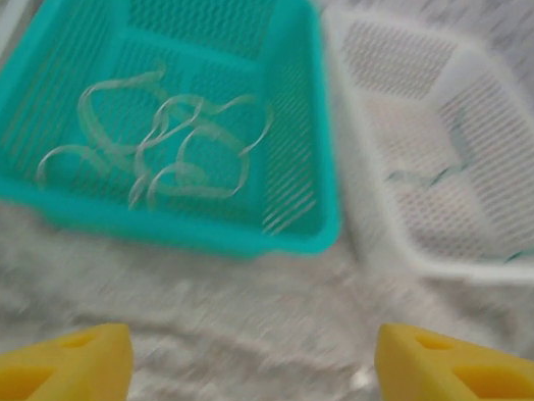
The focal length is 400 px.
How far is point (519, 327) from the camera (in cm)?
43.5
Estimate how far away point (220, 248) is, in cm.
35.4
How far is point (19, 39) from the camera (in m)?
0.32
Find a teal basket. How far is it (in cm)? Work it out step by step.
Position in the image: (314, 154)
Opposite edges: (3, 69), (328, 123)
Size in pixels = √((328 − 3)² + (123 − 69)²) = 329 px
Physical size ≈ 26.1 cm
Depth = focal length × physical size ÷ size in pixels = 400 × 26.1 ÷ 329 = 31.7 cm
